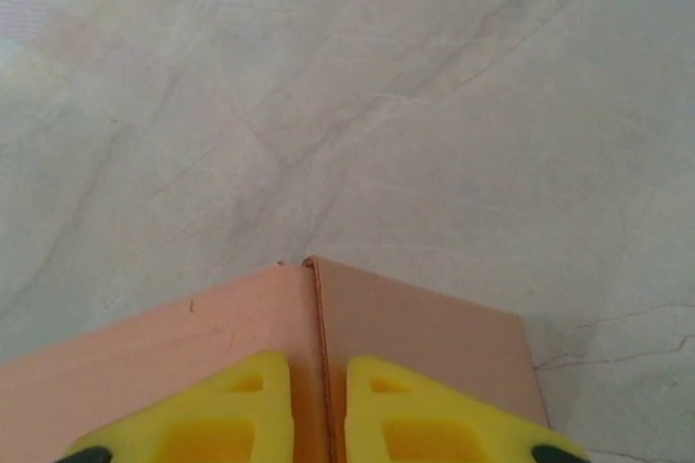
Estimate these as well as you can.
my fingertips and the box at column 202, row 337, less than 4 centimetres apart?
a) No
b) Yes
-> b
